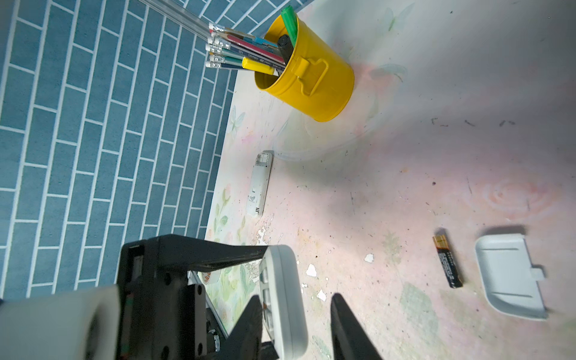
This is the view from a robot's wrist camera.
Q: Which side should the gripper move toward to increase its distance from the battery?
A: left
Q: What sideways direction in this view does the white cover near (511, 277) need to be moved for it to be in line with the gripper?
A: left
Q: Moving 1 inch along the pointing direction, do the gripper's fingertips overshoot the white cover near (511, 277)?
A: No.
